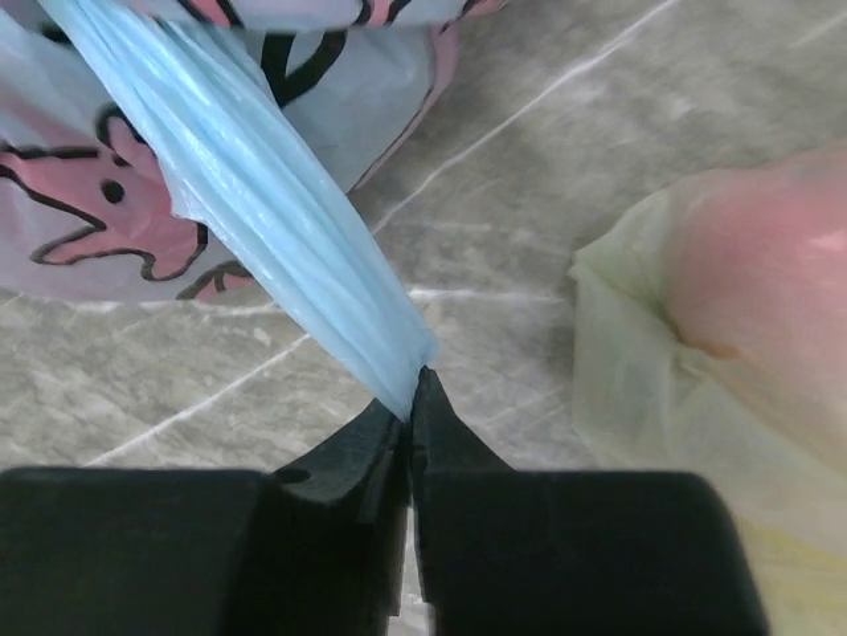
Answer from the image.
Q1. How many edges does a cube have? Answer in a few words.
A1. Twelve edges.

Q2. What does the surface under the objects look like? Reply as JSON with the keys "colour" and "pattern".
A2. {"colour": "grey", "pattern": "marble-like with white veins"}

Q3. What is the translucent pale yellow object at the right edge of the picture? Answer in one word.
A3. Bag

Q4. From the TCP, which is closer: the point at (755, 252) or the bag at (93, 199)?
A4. The bag

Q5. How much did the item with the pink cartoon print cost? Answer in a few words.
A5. Can't tell from the photo.

